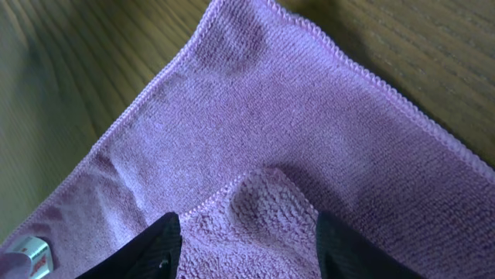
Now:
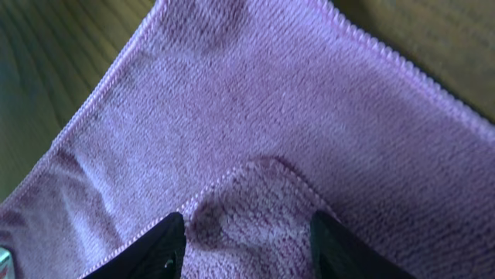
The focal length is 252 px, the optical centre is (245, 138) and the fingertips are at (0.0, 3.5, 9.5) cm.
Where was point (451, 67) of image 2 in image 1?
[428, 91]
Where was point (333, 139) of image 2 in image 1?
[333, 148]
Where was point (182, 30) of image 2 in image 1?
[212, 58]
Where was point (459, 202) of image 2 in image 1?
[433, 199]
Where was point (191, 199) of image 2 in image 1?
[209, 198]
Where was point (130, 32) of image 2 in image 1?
[163, 55]
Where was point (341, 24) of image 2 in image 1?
[341, 57]
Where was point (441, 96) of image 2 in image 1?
[418, 116]
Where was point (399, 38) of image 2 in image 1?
[388, 66]
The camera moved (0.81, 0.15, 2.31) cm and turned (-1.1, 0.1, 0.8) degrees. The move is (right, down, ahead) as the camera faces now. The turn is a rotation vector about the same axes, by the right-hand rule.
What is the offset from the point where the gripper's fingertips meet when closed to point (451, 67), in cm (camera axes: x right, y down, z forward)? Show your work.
In image 1: (428, 91)
Lens distortion: small
With the camera's turn undone = (428, 91) rotated by (1.1, -0.1, -0.8) degrees = (427, 83)
Shift in x = 427 - 451 = -24 px
Pixels from centre = 427 - 245 = 182 px
Depth = (focal length × move right - pixels from centre × move ahead) / shift = (252 × 0.81 - 182 × 2.31) / (-24) = (204.12 - 420.42) / (-24) = -216.3 / (-24) = 9.0 cm
Right of the camera ≈ 7.5 cm
Down from the camera ≈ -2.6 cm
Offset = (right, down, depth) - fingertips = (7.5, -2.6, 9.0) - (0.0, 3.5, 9.5) = (7.5, -6.1, -0.5) cm
Would the fingertips close on that exact spot? no
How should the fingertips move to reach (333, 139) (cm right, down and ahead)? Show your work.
In image 1: (333, 148)
Lens distortion: small
With the camera's turn undone = (333, 148) rotated by (1.1, -0.1, -0.8) degrees = (333, 142)
Shift in y = 142 - 139 = 3 px, too small to triangulate
Depth by eye ≈ 9.8 cm
Right of the camera = (x - centre x) × depth / focal length = (333 - 245) × 9.8 / 252 = 3.4 cm
Down from the camera = (y - centre y) × depth / focal length = (139 - 138) × 9.8 / 252 = 0.0 cm
Offset = (right, down, depth) - fingertips = (3.4, 0.0, 9.8) - (0.0, 3.5, 9.5) = (3.4, -3.5, 0.3) cm
Would the fingertips close on that exact spot? no
